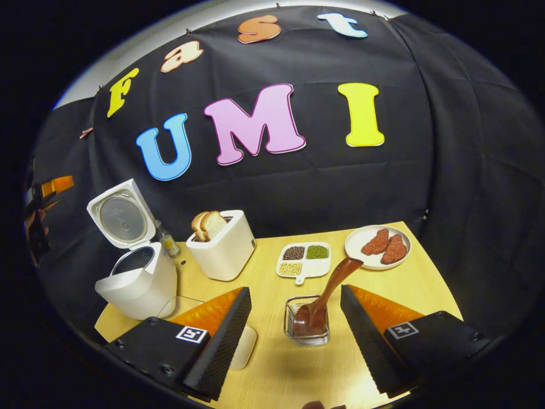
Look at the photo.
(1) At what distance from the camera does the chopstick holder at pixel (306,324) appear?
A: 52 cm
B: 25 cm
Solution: B: 25 cm
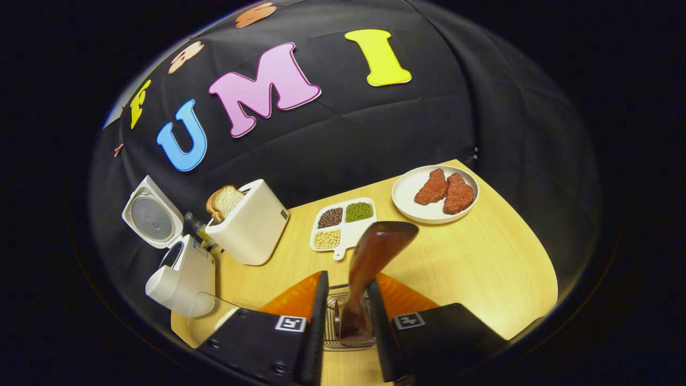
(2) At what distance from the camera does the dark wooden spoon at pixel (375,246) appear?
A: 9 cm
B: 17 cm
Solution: A: 9 cm
